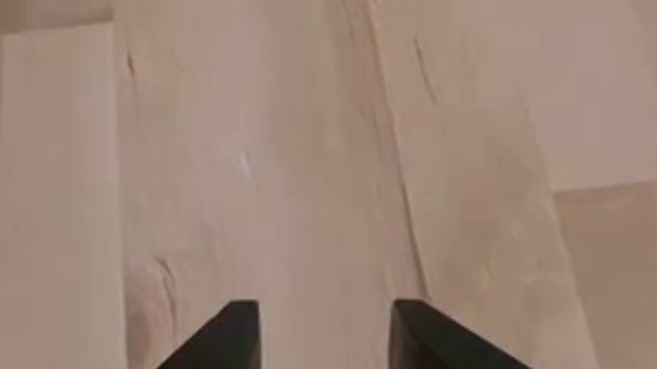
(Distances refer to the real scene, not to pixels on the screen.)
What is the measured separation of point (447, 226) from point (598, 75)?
7.8 centimetres

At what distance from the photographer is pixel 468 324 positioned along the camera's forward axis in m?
0.237

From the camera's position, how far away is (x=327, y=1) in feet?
0.916

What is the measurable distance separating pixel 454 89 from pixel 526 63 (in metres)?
0.028

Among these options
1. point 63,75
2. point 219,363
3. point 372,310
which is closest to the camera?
point 219,363

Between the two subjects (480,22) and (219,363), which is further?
(480,22)

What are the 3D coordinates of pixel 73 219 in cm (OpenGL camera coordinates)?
(-8.2, -1.1, -24.1)

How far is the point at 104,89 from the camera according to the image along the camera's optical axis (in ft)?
0.853

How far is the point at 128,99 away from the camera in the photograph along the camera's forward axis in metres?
0.259

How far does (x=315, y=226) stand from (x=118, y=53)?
9.3 centimetres

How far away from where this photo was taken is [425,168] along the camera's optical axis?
0.256 m

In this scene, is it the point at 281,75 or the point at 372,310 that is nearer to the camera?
the point at 372,310

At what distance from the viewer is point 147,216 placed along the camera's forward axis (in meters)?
0.243

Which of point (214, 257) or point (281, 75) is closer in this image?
point (214, 257)

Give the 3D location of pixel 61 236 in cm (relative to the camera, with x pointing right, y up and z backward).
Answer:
(-8.5, -1.6, -23.9)

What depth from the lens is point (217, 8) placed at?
275mm

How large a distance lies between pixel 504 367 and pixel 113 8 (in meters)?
0.227

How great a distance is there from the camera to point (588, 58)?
276 mm

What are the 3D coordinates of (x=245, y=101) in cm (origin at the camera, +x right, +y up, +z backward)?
(-2.8, 2.8, -26.1)

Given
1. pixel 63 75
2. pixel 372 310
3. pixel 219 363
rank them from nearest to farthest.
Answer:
pixel 219 363
pixel 372 310
pixel 63 75

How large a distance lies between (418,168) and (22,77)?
0.138 metres

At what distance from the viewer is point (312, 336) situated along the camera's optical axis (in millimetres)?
232
